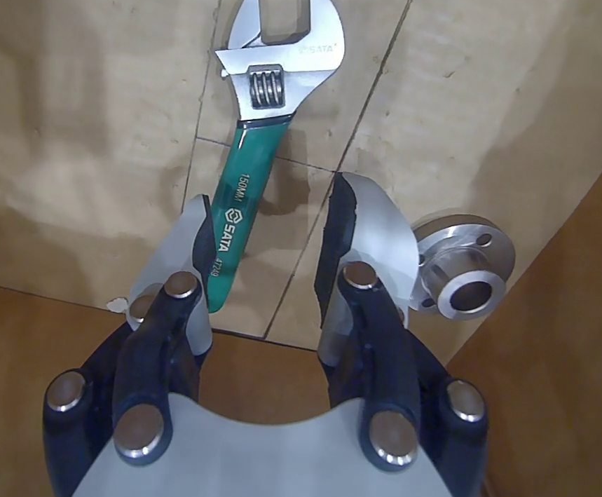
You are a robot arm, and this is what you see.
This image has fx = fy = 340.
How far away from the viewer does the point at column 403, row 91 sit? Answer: approximately 11.9 cm
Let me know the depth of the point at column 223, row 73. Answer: approximately 10.5 cm
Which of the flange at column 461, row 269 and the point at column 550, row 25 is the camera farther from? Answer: the flange at column 461, row 269
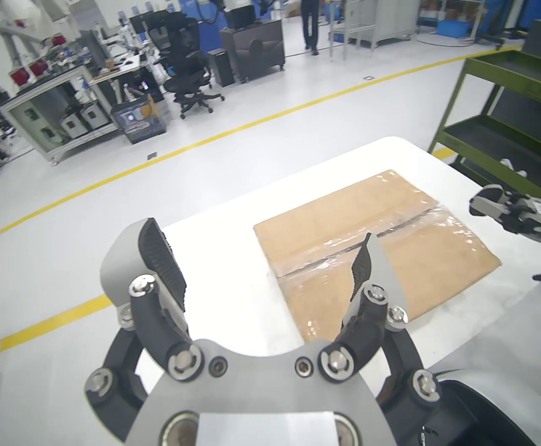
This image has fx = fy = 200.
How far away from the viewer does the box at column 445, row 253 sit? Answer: approximately 28.1 cm
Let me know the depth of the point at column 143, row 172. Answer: approximately 202.3 cm
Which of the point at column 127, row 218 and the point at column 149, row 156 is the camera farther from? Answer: the point at column 149, row 156
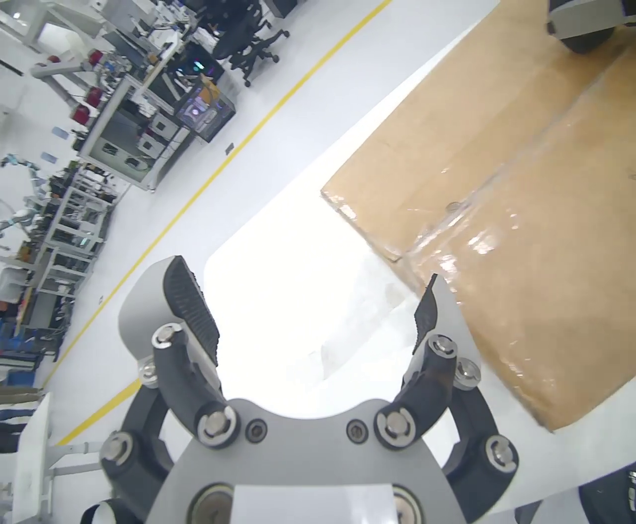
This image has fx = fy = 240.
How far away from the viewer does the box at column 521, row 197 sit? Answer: approximately 13.6 cm
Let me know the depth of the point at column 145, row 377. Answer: approximately 7.7 cm
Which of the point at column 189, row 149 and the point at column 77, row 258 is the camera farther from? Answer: the point at column 77, row 258
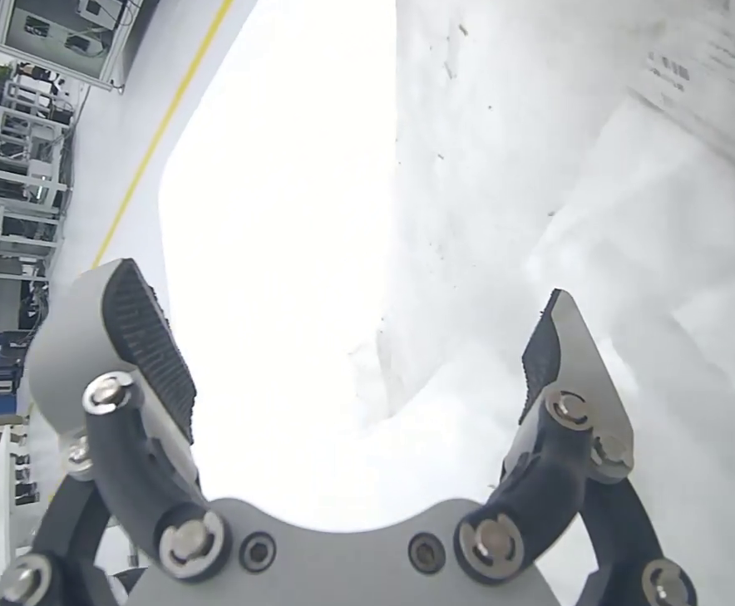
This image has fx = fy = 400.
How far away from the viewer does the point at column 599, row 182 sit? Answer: approximately 16.0 cm
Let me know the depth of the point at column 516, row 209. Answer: approximately 18.3 cm
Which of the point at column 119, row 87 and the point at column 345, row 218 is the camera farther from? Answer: the point at column 119, row 87
